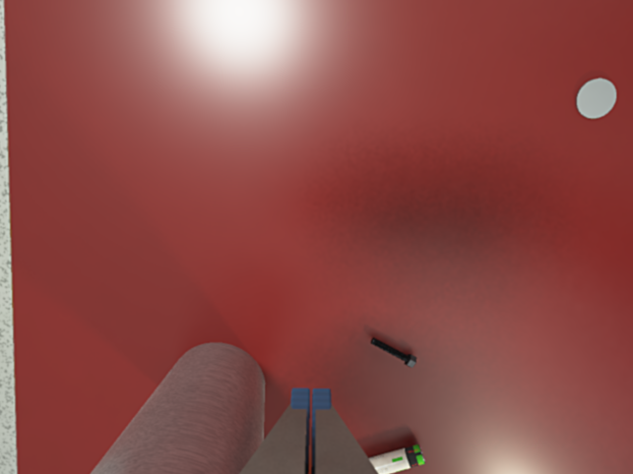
Depth difference? the battery seen at (398, 460) vs. the cup seen at (189, 429).
Answer:
8.7 centimeters
Depth difference? the bolt seen at (395, 352) vs. the coin seen at (596, 98).
Answer:
3.7 centimeters
In this photo, does the spot at pixel (31, 280) lie less than 15 centimeters from the point the shot was taken from?
Answer:
no
Is the spot at pixel (124, 0) more than 10 centimeters from where the picture was taken?
Answer:
yes
depth from camera for the spot at pixel (148, 259)
Answer:
23.6 centimeters
What's the depth to the spot at pixel (8, 48)?
Answer:
20.5 centimeters
Next, the distance between the bolt seen at (395, 352) and the spot at pixel (148, 259).
Answer:
14.3 centimeters
